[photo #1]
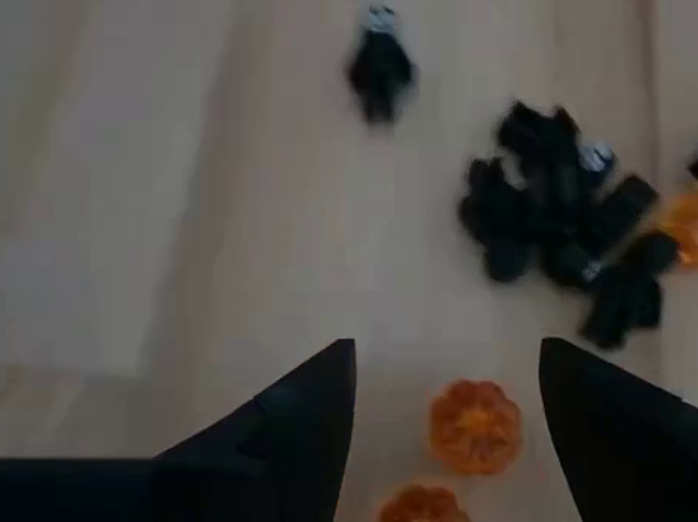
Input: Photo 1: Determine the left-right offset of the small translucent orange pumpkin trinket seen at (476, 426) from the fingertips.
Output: 0.4 inches to the right
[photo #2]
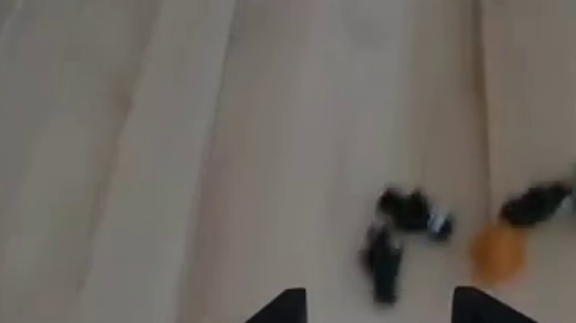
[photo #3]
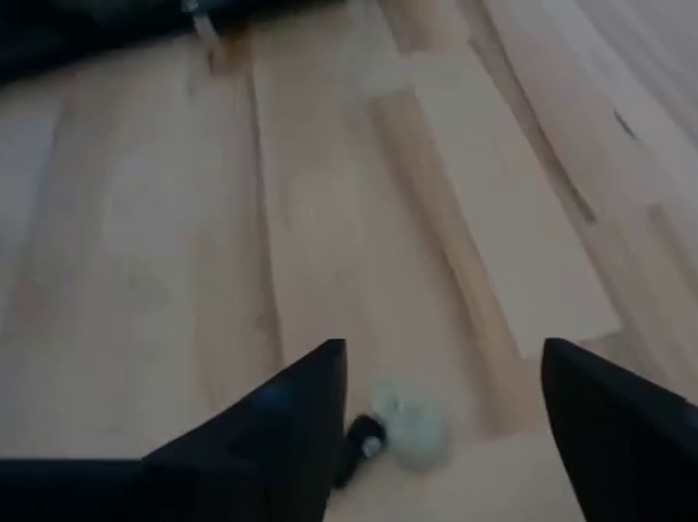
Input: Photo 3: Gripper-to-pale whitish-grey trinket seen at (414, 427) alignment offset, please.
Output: 0.1 inches to the left and 2.0 inches down
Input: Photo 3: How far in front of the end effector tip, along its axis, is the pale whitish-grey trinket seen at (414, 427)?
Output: 1.7 inches
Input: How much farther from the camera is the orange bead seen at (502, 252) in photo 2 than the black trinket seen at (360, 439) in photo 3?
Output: 2.3 inches
